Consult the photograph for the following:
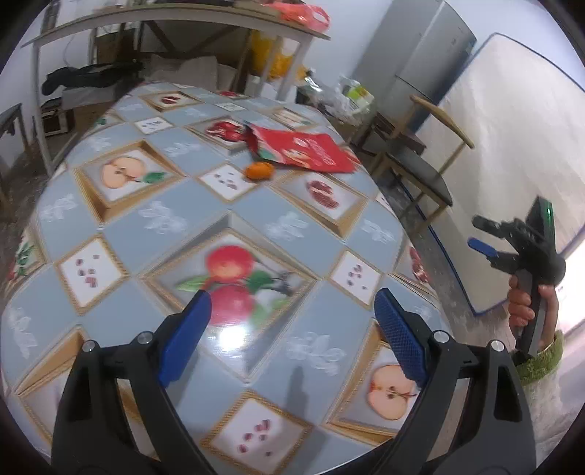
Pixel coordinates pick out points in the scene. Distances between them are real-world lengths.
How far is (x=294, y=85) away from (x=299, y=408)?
174.4cm

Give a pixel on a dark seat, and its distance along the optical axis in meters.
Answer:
(421, 172), 0.884 meters

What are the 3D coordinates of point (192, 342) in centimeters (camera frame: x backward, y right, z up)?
(-8.8, -4.7, -5.2)

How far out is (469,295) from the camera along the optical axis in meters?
1.112

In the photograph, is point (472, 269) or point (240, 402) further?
point (472, 269)

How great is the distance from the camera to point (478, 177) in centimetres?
109.0

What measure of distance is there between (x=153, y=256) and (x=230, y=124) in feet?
1.043

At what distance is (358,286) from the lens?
251 millimetres

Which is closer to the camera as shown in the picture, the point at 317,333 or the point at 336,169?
the point at 317,333

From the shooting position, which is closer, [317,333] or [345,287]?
[317,333]

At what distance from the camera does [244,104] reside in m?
0.496

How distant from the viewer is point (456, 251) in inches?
48.99

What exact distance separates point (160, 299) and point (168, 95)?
0.503 m

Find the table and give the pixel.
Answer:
[157, 219]

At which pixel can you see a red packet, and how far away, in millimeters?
(311, 154), 415 millimeters

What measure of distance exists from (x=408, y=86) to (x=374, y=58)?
0.429 m

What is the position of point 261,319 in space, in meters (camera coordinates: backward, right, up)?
(-0.188, -0.028, -0.077)

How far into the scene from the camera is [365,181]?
0.419 metres

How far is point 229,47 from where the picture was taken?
1071 mm

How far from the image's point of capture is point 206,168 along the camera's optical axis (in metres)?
0.286
